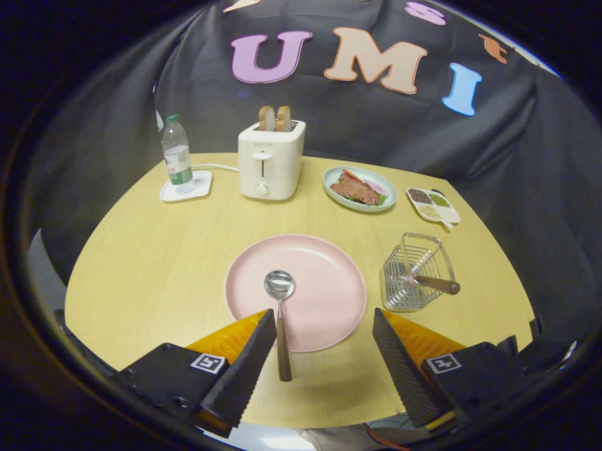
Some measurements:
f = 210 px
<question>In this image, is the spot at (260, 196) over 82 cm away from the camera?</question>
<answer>Nope</answer>
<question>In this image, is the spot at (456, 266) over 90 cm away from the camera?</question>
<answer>Nope</answer>
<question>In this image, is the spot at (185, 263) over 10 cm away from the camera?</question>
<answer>Yep</answer>
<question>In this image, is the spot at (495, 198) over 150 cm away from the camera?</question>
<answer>Nope</answer>
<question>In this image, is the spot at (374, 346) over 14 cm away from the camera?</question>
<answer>Yep</answer>
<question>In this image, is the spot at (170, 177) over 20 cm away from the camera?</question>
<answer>Yep</answer>
